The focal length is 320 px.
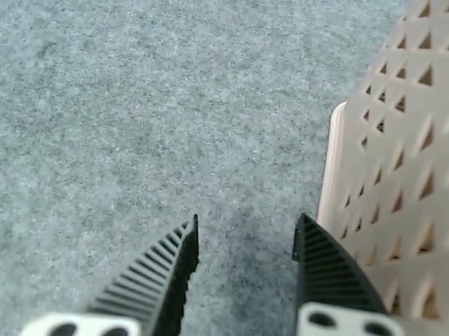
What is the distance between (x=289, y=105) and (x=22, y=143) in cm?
15.4

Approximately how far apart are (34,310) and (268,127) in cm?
15.6

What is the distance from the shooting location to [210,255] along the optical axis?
0.169 m

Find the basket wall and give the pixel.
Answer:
(392, 182)

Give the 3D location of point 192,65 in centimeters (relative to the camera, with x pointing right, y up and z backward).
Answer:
(-1.7, 6.2, -19.5)

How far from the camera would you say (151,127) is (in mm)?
184

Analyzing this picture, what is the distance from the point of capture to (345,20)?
0.688ft

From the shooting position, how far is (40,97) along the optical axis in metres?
0.183

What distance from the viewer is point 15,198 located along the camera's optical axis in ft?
0.558

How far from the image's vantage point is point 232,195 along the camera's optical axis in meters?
0.177

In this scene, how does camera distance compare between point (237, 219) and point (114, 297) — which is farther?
point (237, 219)

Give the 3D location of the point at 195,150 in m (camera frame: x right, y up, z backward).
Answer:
(-0.013, 0.009, -0.181)

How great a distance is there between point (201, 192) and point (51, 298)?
92 mm

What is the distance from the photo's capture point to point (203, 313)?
0.159 metres

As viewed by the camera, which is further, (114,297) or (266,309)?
(266,309)

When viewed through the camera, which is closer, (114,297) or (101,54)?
(114,297)

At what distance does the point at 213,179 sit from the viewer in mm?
178

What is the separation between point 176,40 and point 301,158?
0.345ft
